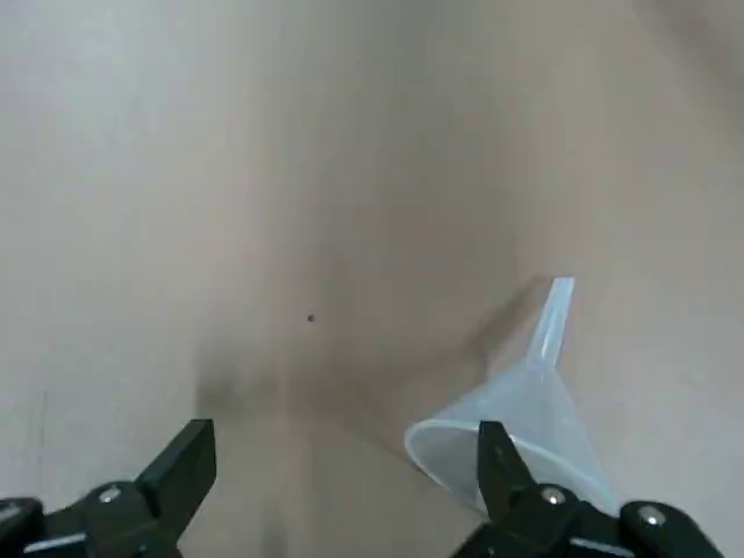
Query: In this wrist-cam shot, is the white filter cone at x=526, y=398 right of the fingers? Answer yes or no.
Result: yes
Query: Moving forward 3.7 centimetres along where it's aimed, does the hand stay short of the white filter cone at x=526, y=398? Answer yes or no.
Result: yes
